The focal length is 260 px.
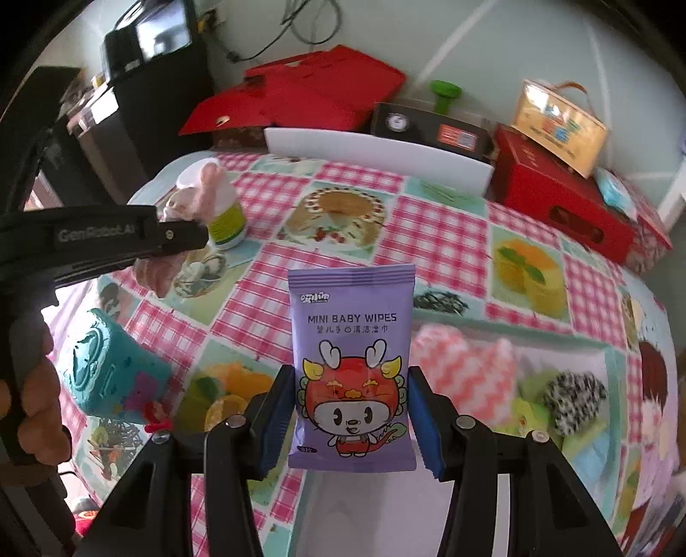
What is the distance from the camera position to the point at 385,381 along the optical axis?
0.351ft

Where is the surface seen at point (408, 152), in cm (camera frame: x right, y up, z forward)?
(9.2, 22.8, 34.6)

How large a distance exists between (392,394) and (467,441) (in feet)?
0.144

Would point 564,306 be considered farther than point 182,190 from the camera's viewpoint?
Yes

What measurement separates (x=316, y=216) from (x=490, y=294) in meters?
0.211

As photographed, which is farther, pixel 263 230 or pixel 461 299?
pixel 263 230

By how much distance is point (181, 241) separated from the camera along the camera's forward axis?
11.9 centimetres

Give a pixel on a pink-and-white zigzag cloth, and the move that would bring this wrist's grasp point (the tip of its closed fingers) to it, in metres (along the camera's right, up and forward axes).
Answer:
(463, 369), offset (0.069, -0.004, 0.017)

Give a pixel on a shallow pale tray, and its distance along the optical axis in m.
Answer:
(400, 510), 0.143 m

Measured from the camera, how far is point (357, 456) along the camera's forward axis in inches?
4.04

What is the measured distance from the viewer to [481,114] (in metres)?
0.448

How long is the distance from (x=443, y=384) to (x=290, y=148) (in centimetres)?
45.2

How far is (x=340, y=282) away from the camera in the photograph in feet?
0.388

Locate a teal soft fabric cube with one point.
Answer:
(107, 377)

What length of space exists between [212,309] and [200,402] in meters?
0.093

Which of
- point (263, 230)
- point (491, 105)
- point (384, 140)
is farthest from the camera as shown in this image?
point (491, 105)

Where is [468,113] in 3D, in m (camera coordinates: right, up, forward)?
(0.290, 0.452, 0.460)

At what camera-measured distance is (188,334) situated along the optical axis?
22.3 centimetres

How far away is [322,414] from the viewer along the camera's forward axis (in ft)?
0.348

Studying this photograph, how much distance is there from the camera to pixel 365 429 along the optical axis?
0.339ft
